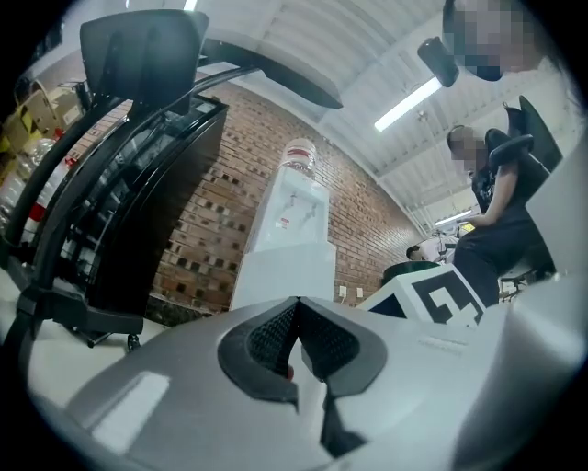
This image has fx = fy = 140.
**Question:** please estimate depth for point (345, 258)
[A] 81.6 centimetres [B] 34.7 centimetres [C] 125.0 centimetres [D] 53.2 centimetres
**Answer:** [C] 125.0 centimetres

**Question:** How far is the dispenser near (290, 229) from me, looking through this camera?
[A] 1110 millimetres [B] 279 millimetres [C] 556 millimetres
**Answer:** [C] 556 millimetres

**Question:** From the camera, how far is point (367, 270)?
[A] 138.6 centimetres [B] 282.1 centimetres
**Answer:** [A] 138.6 centimetres

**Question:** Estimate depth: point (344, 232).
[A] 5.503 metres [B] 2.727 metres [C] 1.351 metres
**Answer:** [C] 1.351 metres

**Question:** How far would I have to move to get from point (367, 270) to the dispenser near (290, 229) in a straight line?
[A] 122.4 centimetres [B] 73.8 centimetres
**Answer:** [A] 122.4 centimetres

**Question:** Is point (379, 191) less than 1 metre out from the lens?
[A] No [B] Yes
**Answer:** [A] No

